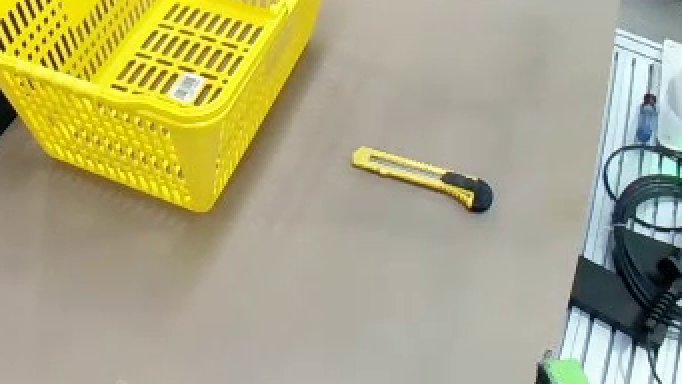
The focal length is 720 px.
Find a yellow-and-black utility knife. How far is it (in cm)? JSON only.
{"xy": [467, 191], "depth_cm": 69.3}
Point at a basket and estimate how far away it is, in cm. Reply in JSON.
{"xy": [143, 37], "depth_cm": 81.4}
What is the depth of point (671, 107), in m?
0.962
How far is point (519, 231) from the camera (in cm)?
67.9
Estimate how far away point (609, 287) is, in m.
0.791
